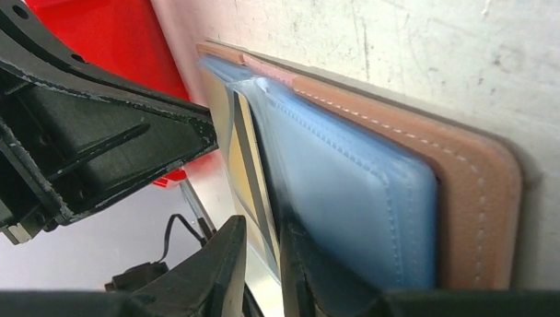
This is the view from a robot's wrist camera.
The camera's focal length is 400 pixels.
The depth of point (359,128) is 82 millimetres.
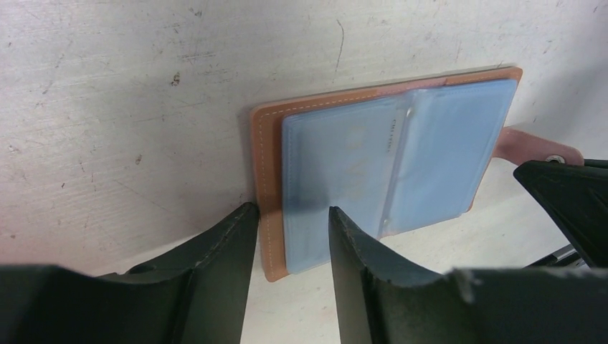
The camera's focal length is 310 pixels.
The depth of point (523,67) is 179 millimetres.
